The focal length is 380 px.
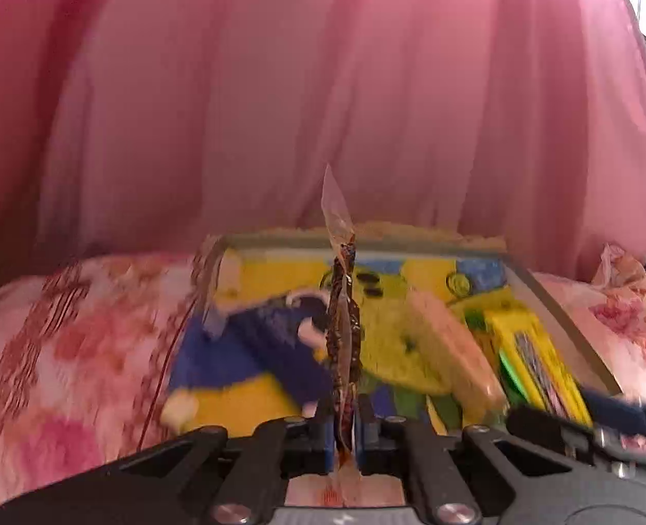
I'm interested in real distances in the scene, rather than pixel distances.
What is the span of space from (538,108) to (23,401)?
72.8 centimetres

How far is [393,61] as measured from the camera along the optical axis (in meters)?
0.426

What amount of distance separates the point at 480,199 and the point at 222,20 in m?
0.452

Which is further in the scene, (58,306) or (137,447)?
(58,306)

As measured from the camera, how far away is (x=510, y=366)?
152mm

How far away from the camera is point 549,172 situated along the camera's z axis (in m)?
0.505

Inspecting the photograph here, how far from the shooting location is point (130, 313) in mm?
311

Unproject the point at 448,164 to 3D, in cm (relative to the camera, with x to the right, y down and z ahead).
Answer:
(17.5, -14.3, 51.1)

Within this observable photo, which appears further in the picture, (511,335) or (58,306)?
(58,306)

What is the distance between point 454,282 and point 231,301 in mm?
244

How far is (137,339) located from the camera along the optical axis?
28.1 centimetres

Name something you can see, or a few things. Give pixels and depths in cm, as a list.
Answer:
- crumpled pink bag (641, 276): 42.9 cm
- shallow grey-rimmed tray (551, 305): 35.9 cm
- pink packet (450, 350): 27.3 cm
- pink curtain (316, 98): 46.0 cm
- yellow packet (532, 356): 15.9 cm
- pink floral sheet (59, 356): 26.7 cm

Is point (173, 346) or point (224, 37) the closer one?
point (173, 346)

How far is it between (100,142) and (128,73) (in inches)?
3.20

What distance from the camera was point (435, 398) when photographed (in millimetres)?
270

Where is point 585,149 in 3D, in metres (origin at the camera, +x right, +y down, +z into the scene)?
(0.338, -0.161, 0.400)

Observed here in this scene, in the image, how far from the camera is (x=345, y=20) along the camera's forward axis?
0.407 metres

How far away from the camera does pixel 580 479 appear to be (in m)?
0.055
